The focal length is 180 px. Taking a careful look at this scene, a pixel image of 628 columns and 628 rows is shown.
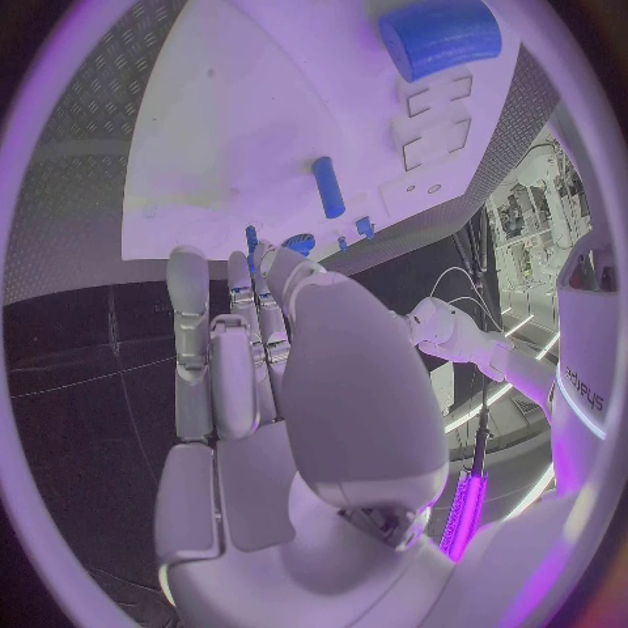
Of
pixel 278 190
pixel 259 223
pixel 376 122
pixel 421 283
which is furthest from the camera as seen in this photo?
pixel 421 283

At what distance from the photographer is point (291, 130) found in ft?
0.32

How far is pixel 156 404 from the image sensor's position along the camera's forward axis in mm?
516

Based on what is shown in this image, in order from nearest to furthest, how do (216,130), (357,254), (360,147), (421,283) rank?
(216,130), (360,147), (357,254), (421,283)

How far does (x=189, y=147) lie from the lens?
0.262 ft

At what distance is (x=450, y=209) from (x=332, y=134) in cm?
37.4

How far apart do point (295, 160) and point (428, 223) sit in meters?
0.40

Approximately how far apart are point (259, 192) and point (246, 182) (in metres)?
0.02

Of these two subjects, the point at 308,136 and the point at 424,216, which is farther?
the point at 424,216

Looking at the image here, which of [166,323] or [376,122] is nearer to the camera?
[376,122]

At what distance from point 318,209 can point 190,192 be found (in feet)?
0.49

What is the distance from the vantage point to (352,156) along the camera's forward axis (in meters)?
0.13

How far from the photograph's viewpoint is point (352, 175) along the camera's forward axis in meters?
0.16

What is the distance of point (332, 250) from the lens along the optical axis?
396 millimetres

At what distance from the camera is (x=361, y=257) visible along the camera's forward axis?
53.9 cm

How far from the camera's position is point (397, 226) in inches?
13.55

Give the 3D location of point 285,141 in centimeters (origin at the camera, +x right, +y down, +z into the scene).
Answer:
(-1.7, -10.1, 10.6)

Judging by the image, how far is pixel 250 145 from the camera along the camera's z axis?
100mm

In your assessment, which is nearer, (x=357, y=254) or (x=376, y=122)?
(x=376, y=122)

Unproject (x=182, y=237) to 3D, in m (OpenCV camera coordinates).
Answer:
(-0.143, -0.069, 0.163)

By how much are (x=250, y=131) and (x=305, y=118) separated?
0.123 ft

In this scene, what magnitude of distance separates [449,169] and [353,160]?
0.15 meters

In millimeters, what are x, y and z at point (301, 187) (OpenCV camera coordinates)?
(-7, -102, 162)
